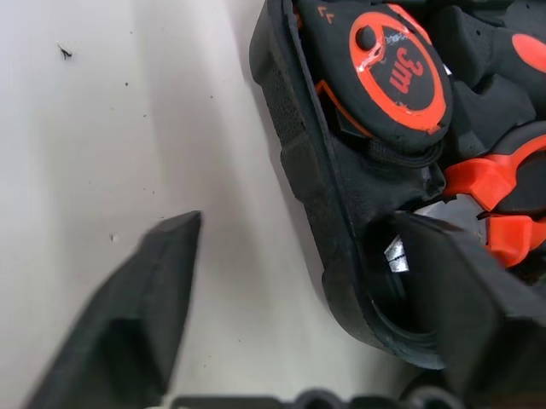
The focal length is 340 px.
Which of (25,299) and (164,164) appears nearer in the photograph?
(25,299)

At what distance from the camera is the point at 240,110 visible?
4.93 inches

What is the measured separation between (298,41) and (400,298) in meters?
0.087

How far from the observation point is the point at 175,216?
106 mm

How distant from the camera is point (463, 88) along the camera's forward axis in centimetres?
13.6

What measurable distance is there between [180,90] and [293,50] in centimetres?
4.2

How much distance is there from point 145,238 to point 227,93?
6.5 cm

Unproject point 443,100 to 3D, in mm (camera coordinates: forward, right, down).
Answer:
(123, 64, -39)

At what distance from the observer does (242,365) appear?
0.345 ft

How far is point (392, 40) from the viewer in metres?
0.118

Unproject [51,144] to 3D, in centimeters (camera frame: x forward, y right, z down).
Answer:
(9.8, -6.4, -1.8)

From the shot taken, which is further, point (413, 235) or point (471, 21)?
point (471, 21)

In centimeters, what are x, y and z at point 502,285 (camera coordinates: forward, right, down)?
(6.6, 4.6, 1.5)

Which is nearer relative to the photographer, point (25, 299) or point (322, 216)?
point (25, 299)

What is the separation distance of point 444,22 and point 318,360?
150 millimetres

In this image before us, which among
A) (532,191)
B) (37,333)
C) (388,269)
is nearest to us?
(37,333)

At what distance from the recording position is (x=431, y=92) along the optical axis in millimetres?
121

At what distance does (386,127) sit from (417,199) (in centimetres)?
2.8

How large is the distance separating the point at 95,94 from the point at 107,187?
0.031m

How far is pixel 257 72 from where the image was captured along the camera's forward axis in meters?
0.124

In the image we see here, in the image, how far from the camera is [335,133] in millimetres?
110

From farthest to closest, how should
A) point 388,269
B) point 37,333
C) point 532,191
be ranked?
1. point 532,191
2. point 388,269
3. point 37,333

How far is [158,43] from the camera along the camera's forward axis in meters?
0.119
